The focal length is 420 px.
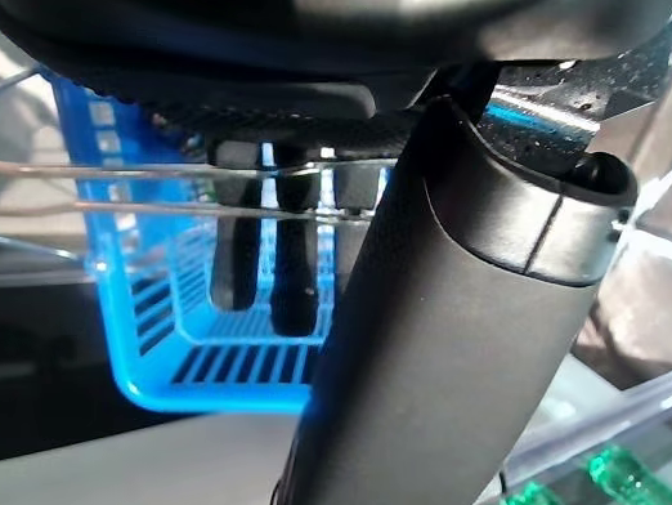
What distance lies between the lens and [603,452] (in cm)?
47.7

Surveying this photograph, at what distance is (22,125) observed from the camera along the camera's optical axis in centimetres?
47.0

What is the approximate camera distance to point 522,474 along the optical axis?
412 millimetres

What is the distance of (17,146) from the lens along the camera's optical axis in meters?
0.48

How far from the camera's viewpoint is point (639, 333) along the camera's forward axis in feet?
3.34

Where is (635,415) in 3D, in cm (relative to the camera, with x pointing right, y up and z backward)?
(37.3, -20.3, -50.9)

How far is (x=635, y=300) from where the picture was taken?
1.02 m

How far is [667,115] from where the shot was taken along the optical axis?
2.649ft

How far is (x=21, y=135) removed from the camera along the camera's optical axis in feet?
1.55

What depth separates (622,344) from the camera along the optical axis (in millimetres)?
1052
